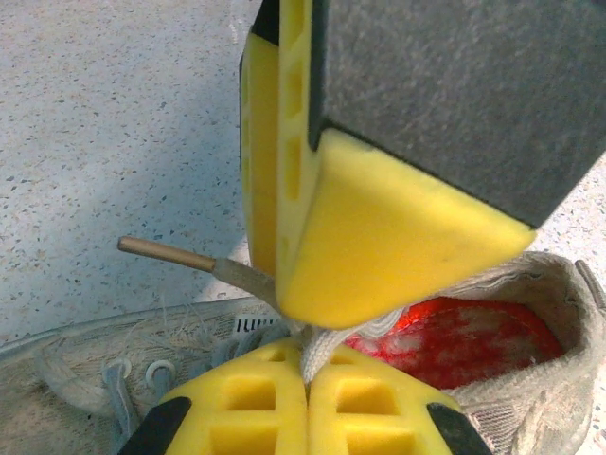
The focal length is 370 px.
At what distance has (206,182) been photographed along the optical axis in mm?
230

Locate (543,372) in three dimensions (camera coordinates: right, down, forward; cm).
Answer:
(6.3, 3.8, 9.5)

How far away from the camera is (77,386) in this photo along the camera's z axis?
11.3 centimetres

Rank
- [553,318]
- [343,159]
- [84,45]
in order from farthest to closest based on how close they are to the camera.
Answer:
[84,45]
[553,318]
[343,159]

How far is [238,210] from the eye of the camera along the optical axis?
218mm

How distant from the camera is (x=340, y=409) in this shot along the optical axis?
0.234ft

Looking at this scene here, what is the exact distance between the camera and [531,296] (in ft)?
0.40

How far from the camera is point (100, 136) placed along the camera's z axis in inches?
9.81

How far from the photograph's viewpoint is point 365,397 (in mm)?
72

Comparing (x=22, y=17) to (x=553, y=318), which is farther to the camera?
(x=22, y=17)

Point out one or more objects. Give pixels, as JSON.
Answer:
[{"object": "lace", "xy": [319, 350]}]

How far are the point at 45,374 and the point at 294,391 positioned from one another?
0.10m

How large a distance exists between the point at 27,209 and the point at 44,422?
140mm

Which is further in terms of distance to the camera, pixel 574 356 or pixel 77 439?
pixel 77 439

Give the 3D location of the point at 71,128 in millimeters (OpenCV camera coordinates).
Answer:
(-160, -68, 253)

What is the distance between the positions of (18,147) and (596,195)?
1.255ft

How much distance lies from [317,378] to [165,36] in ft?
1.16

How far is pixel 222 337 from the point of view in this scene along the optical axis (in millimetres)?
127
